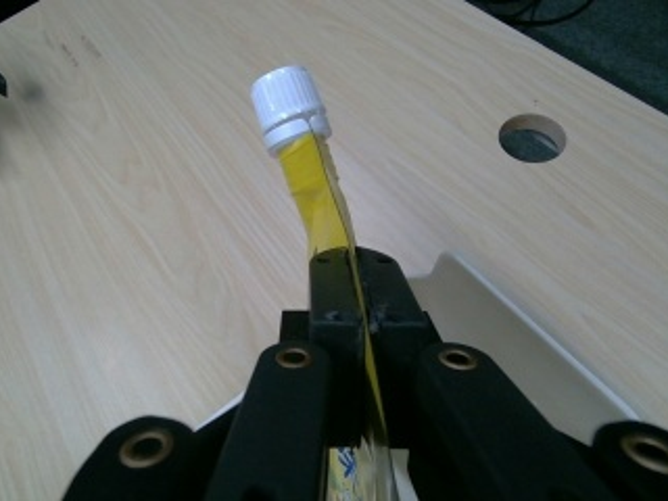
Depth-wise, of the spot at (x=101, y=109) and the spot at (x=274, y=126), the nearer is the spot at (x=274, y=126).
Measured from the camera, the spot at (x=355, y=307) is 0.087 metres away.
By my estimate, the cap at (x=287, y=103) is 0.130 metres from the camera.
